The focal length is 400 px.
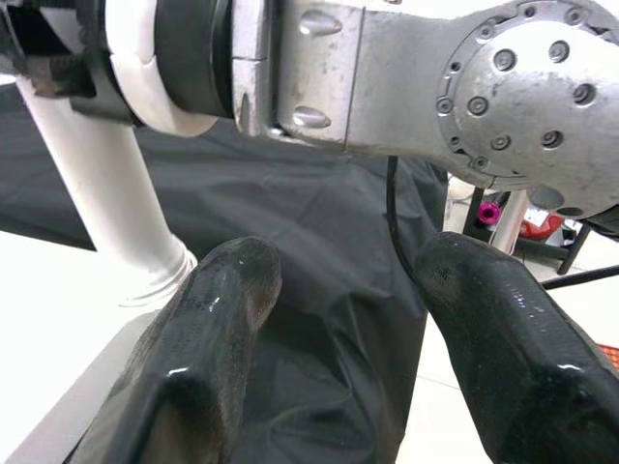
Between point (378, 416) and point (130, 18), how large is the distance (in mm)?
237

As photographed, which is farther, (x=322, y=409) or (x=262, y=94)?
(x=322, y=409)

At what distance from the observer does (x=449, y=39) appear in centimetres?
10.3

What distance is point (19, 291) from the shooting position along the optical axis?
0.820 feet

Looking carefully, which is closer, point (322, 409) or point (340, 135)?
point (340, 135)

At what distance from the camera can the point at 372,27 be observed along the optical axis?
0.341 ft

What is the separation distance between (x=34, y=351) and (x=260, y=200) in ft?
0.649

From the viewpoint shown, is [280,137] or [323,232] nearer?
[280,137]

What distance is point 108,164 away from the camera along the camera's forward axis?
186mm

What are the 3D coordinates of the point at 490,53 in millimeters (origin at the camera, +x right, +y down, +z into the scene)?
(47, -47, 101)

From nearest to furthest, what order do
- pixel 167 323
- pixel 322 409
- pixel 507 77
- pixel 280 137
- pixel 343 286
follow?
1. pixel 167 323
2. pixel 507 77
3. pixel 280 137
4. pixel 322 409
5. pixel 343 286

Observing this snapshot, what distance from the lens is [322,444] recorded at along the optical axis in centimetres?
20.8

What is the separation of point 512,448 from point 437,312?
34 mm

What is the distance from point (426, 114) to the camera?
0.372 ft

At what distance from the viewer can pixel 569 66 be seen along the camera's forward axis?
0.098m

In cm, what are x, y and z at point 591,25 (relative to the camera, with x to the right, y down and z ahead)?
(6.9, -5.1, 9.5)

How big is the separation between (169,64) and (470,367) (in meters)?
0.112

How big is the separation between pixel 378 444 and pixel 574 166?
0.192m

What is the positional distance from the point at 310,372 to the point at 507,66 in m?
0.186

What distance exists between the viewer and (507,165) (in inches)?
4.49

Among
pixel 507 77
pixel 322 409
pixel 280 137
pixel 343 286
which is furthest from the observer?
pixel 343 286

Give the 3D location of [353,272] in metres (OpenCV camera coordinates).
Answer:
(0.032, 0.030, 0.294)

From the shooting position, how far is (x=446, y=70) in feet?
0.347
